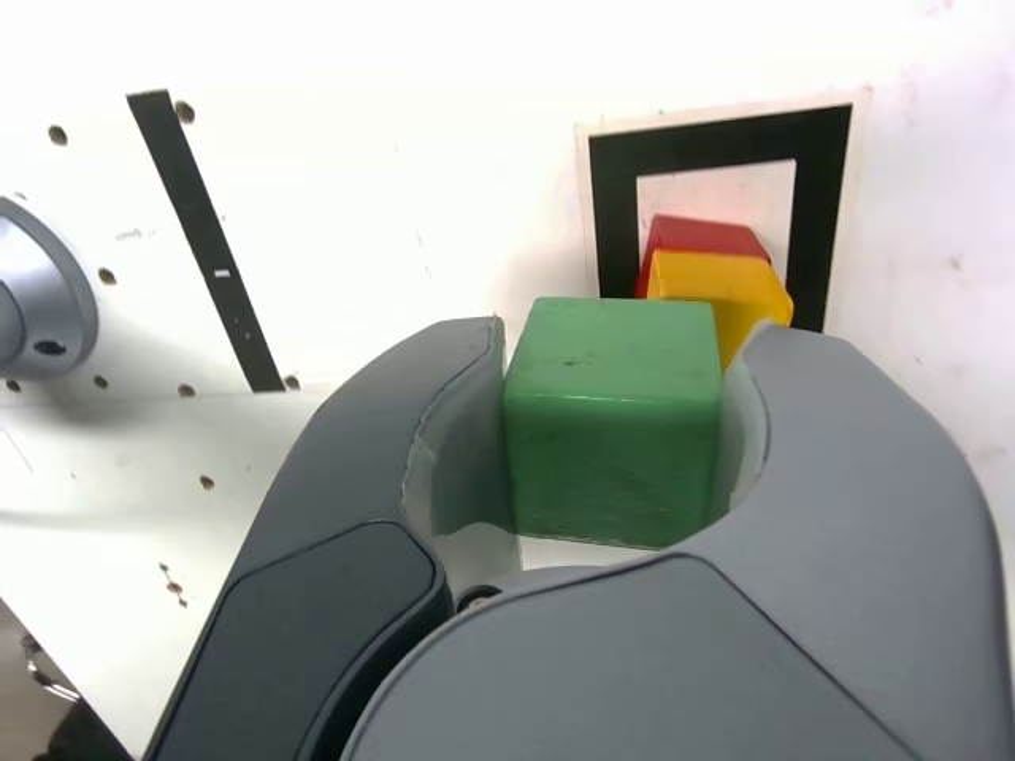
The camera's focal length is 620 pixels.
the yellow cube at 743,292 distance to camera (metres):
0.195
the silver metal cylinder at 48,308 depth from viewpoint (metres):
0.304
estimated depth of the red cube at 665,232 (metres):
0.242
